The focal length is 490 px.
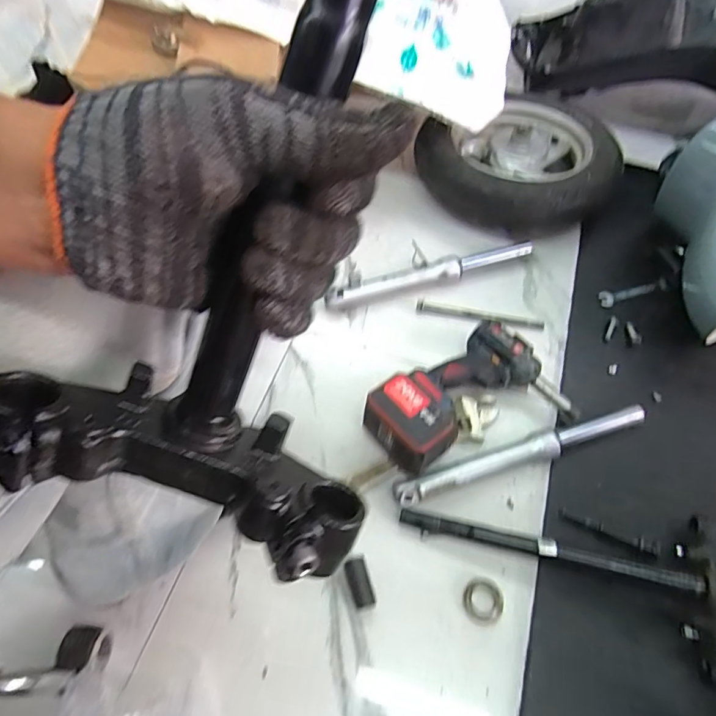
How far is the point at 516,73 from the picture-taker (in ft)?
3.53

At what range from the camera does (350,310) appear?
0.82 m

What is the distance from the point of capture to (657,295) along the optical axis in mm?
843

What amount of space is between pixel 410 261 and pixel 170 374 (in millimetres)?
651

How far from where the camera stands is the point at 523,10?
71.89 inches

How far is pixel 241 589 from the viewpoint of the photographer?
610 millimetres

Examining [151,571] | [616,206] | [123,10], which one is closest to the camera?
[151,571]

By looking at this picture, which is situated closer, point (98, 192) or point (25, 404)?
point (98, 192)

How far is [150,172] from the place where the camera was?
0.17 metres

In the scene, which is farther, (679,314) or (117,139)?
(679,314)

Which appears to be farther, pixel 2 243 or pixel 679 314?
pixel 679 314

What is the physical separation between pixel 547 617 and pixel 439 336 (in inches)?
16.61

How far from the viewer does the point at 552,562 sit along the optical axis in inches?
23.97

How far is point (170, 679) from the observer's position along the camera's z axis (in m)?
0.57

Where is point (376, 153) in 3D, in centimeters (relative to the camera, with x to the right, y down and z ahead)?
(0.7, -7.3, 17.3)

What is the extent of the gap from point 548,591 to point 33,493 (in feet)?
1.85

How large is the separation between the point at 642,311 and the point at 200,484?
81.4 centimetres

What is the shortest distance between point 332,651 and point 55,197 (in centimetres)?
57.3

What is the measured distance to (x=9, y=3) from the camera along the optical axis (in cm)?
144.0

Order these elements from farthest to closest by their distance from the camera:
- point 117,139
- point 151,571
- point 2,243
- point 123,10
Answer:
point 123,10 > point 151,571 > point 2,243 > point 117,139

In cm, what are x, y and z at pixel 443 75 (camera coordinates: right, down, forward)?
(15.7, -52.0, 89.9)

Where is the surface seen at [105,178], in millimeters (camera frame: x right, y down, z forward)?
(-88, -63, 170)

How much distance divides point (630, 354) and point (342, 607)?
57.9 cm
